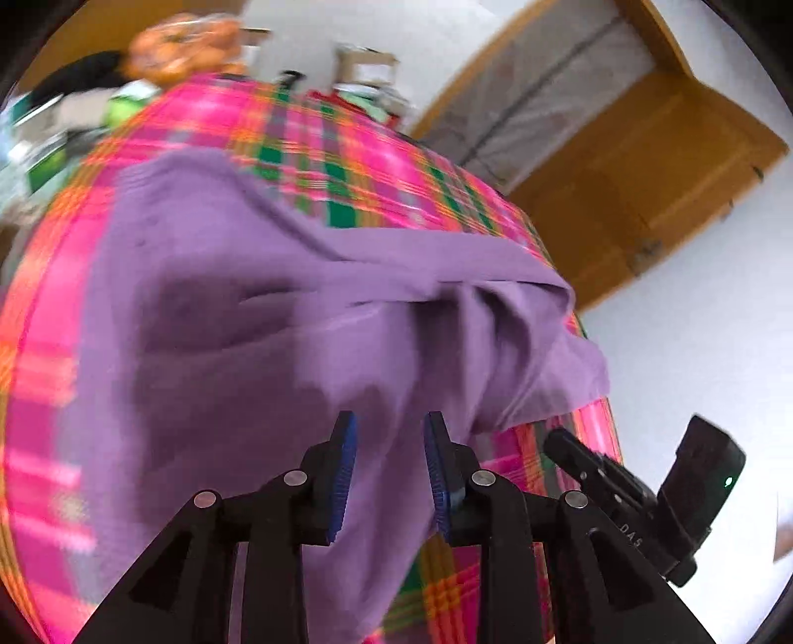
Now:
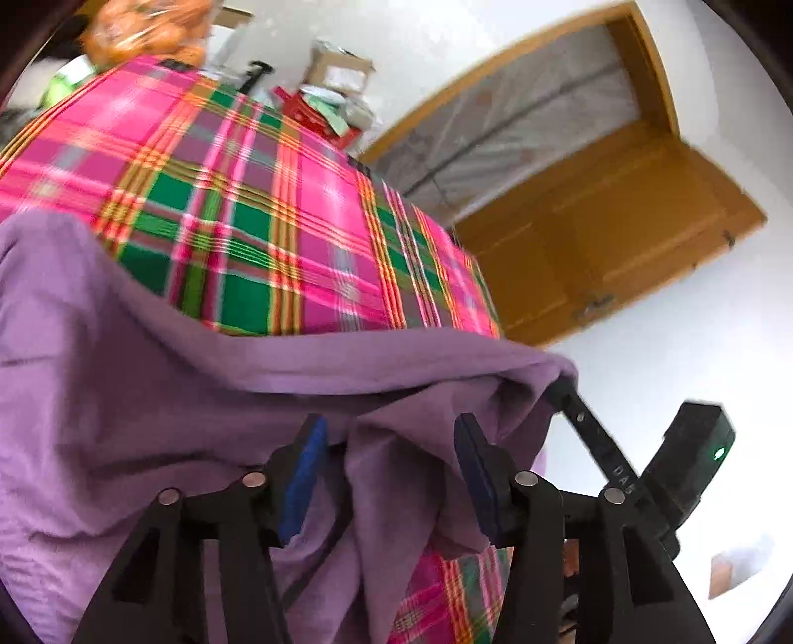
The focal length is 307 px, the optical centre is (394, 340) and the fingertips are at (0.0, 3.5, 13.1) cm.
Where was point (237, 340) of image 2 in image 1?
[343, 227]
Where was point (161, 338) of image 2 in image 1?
[292, 224]
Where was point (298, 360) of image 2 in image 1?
[387, 242]
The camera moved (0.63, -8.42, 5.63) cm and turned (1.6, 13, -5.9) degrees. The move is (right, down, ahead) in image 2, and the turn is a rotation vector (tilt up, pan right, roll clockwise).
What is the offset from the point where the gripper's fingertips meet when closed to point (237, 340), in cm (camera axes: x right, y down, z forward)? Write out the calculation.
Match in image 1: (343, 227)
Lens distortion: too large to triangulate
Depth by eye ≈ 14.7 cm
Right of the camera ≈ -8.3 cm
Down from the camera ≈ 0.0 cm
Offset = (right, down, depth) - fingertips = (-8.3, 0.0, 14.7) - (0.0, 3.5, 13.1) = (-8.3, -3.5, 1.6) cm
Between the fingers? no
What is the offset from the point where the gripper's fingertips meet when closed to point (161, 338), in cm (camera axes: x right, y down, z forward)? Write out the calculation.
Match in image 1: (292, 224)
Lens distortion: too large to triangulate
Depth by eye ≈ 11.5 cm
Right of the camera ≈ -11.1 cm
Down from the camera ≈ -0.1 cm
Offset = (right, down, depth) - fingertips = (-11.1, -0.1, 11.5) - (0.0, 3.5, 13.1) = (-11.1, -3.6, -1.6) cm
Between the fingers? no
